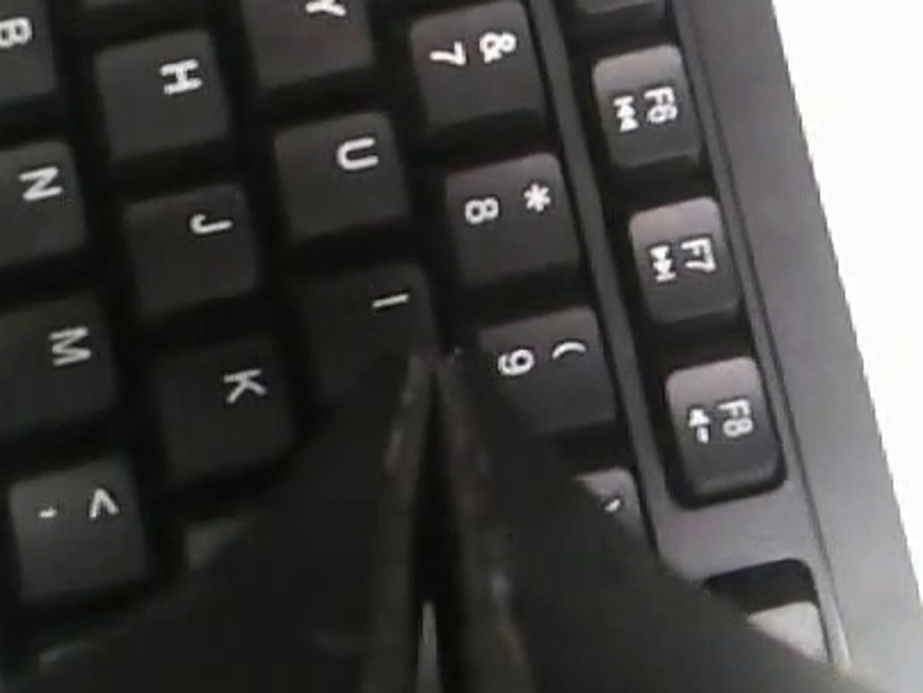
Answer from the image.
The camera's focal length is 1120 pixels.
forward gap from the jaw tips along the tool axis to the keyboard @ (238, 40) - 3 centimeters
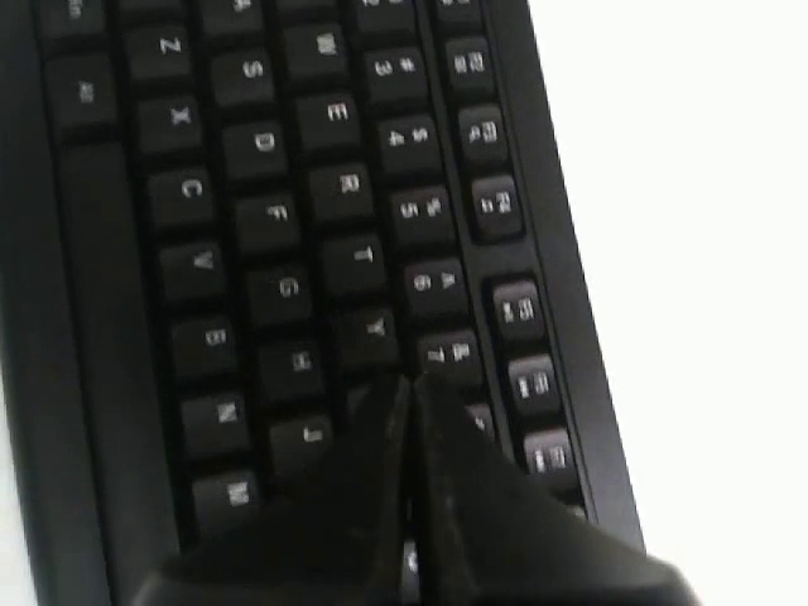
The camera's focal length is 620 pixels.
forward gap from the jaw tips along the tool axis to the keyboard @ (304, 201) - 5 centimeters
